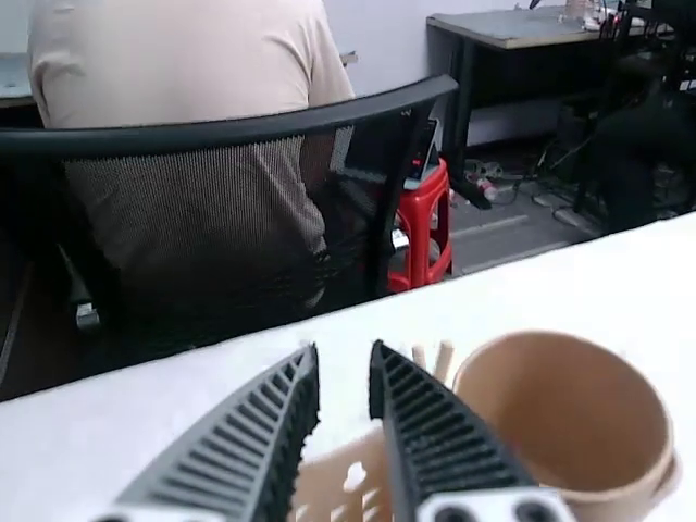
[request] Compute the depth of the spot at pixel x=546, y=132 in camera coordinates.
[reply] 198.5 centimetres
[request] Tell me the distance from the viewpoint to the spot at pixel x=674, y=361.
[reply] 39.3 centimetres
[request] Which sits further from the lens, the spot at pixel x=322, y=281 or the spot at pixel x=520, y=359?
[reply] the spot at pixel x=322, y=281
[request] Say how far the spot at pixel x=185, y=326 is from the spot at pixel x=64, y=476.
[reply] 28.2 centimetres
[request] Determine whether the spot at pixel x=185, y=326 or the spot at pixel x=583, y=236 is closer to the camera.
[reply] the spot at pixel x=185, y=326
